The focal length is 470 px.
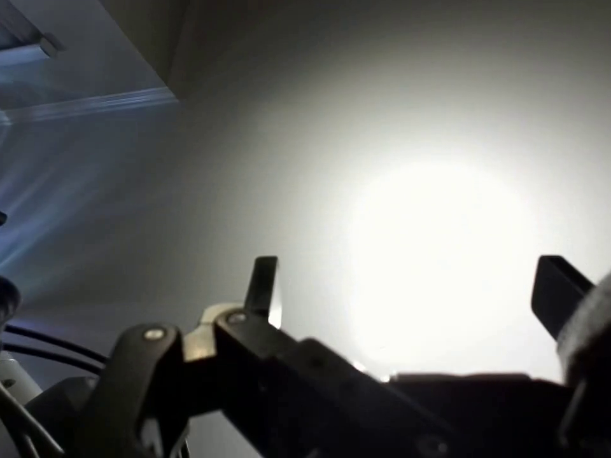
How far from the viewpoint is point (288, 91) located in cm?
211.1

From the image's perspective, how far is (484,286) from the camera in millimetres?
1490

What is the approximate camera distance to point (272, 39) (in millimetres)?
2288

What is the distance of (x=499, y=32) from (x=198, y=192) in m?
1.434

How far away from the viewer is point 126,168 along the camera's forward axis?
2188 millimetres

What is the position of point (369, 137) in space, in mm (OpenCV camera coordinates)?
(259, -369, 1875)

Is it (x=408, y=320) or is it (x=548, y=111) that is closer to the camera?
(x=408, y=320)

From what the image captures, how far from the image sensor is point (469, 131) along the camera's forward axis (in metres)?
1.761

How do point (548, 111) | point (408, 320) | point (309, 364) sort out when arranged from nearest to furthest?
1. point (309, 364)
2. point (408, 320)
3. point (548, 111)

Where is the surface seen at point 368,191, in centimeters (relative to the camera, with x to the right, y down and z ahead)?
(23.9, -14.4, 176.5)

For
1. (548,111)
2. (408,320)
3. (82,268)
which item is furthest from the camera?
(82,268)

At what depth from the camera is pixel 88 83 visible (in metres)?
2.295

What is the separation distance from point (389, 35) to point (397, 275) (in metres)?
1.153

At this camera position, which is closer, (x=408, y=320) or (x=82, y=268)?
(x=408, y=320)

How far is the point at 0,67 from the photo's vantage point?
7.284ft

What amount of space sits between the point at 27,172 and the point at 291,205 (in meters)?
1.430

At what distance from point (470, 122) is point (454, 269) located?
1.999 feet

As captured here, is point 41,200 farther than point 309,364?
Yes

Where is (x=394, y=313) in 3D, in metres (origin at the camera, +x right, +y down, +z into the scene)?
(0.293, 0.280, 1.528)

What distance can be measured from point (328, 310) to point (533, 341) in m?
0.644

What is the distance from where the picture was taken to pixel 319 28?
223.5 centimetres

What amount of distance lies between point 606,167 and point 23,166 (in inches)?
101.21

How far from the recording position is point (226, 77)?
7.421 feet
